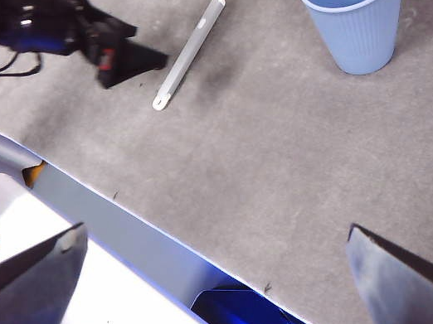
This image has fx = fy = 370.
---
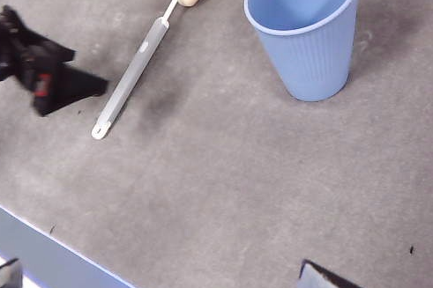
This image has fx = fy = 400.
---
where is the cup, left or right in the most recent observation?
right

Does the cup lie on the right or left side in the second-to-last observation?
right

